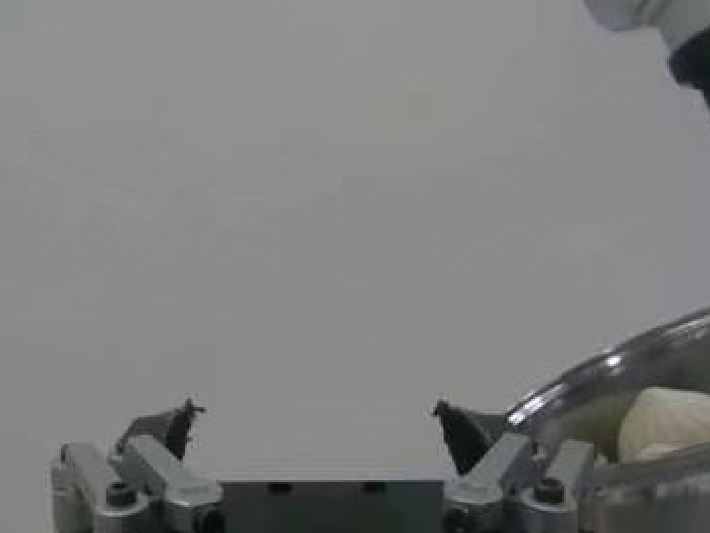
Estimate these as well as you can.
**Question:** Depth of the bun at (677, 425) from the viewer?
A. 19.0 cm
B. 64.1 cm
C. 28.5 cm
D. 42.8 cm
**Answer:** D.

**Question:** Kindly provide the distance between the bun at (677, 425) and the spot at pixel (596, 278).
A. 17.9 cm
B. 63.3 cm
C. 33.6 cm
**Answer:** C.

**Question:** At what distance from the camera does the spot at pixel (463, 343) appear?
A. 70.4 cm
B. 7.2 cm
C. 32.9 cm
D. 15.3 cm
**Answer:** A.

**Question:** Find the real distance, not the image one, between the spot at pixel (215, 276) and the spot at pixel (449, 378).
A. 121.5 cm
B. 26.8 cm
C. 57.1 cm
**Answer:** B.

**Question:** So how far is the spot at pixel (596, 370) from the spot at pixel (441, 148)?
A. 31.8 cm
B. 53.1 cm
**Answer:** A.

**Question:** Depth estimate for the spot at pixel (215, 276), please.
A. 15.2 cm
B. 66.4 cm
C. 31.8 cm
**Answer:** B.

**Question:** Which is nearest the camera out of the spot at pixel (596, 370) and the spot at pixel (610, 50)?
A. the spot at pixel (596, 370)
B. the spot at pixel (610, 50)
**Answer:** A.

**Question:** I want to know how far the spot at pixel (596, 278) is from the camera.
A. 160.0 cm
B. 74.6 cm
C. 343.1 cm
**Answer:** B.

